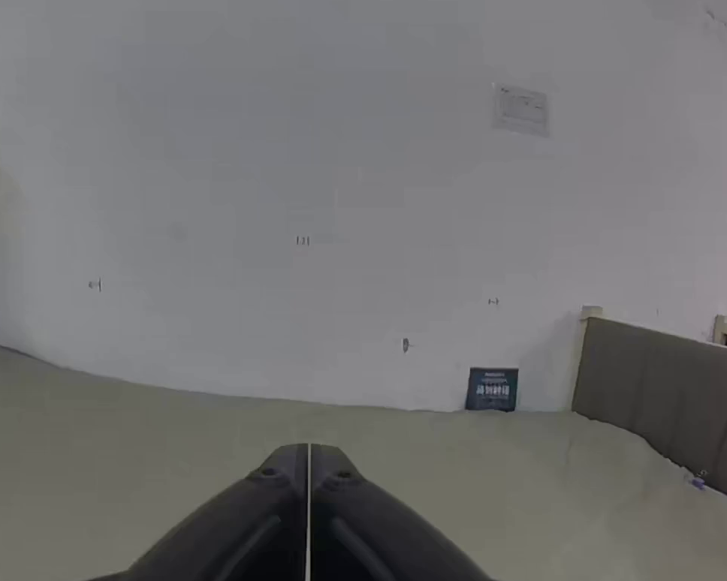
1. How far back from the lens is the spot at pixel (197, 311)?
46.8in
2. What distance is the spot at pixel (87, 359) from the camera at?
45.3in
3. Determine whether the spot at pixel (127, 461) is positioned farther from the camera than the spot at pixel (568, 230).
no
